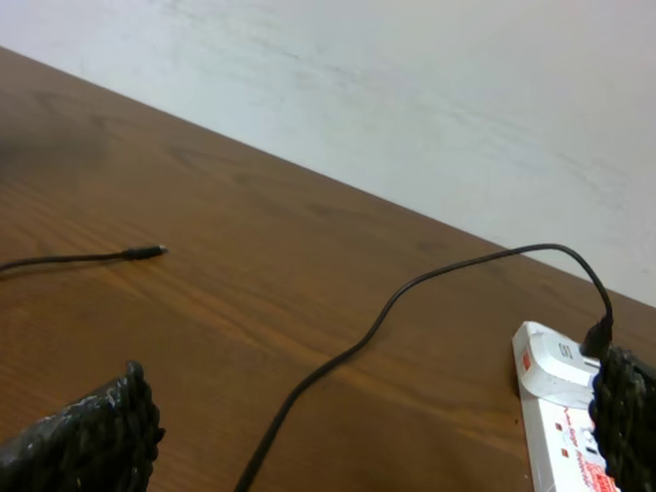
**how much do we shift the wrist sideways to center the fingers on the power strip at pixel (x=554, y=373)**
right 0.138 meters

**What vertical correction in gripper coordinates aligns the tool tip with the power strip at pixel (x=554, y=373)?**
down 0.148 meters

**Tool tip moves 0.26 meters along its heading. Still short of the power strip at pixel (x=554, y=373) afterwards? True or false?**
false

